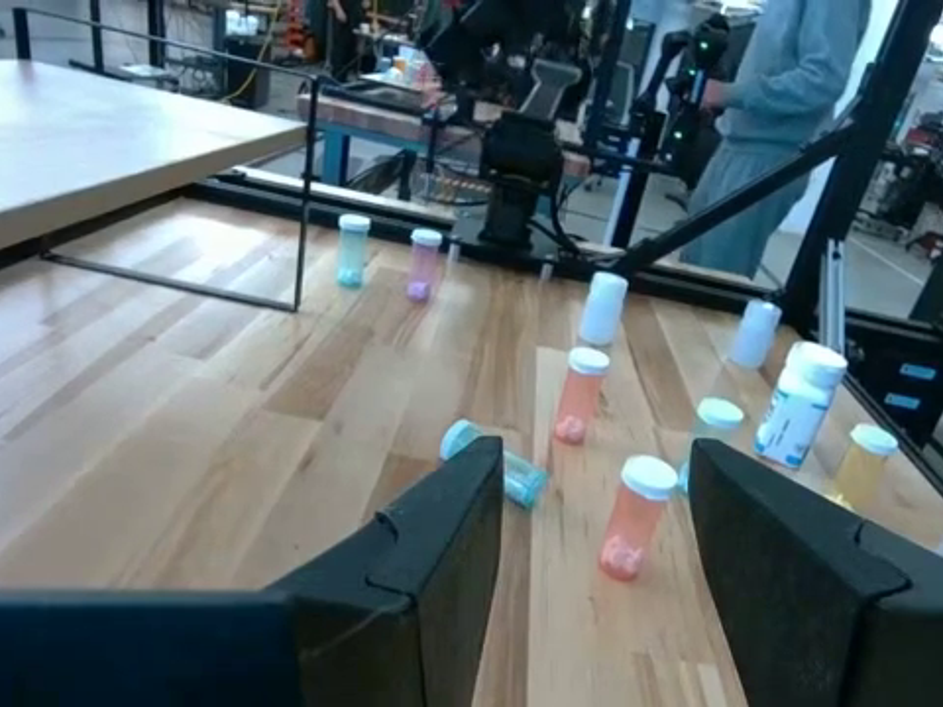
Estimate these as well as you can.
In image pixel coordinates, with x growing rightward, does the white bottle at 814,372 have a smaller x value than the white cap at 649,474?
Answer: No.
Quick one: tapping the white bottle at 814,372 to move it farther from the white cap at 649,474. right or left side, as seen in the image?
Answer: Left.
